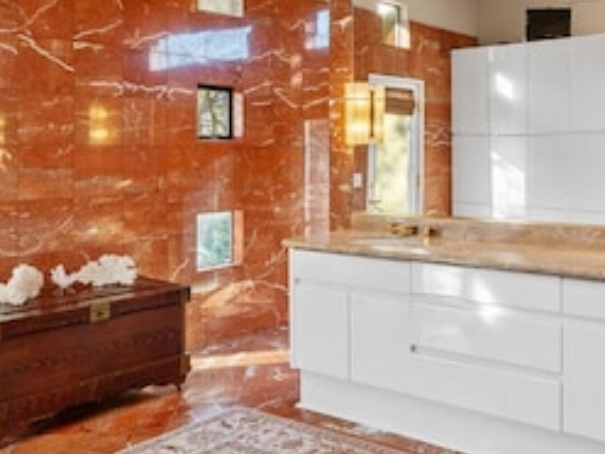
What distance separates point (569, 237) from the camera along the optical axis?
3311 mm

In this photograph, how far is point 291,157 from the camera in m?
5.39

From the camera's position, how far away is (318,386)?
3935mm

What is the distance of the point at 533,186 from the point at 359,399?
1.36m

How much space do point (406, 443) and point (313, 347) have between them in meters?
0.69

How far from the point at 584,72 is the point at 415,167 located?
1095 mm

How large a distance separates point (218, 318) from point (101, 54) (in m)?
1.88

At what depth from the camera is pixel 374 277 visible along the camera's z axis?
3.53 meters

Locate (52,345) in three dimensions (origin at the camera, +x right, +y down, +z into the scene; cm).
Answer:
(-114, 54, 388)

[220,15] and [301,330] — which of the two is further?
[220,15]

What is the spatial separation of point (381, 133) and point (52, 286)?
6.37 feet

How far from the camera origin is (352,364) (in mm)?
3672

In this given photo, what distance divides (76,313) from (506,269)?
84.9 inches

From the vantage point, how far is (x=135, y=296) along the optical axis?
414 cm

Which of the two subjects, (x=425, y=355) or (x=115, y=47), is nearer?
(x=425, y=355)

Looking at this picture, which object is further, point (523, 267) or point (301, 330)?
point (301, 330)

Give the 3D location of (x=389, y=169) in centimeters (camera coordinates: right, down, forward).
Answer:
(50, -33, 405)

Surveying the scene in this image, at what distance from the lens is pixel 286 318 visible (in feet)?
18.4

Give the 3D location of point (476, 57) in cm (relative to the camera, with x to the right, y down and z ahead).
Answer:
(89, -86, 355)

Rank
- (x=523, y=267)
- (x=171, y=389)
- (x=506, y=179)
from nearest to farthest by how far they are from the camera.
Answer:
1. (x=523, y=267)
2. (x=506, y=179)
3. (x=171, y=389)

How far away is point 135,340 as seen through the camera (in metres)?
4.17

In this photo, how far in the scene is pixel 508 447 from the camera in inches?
124

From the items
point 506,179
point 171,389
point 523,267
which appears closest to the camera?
point 523,267
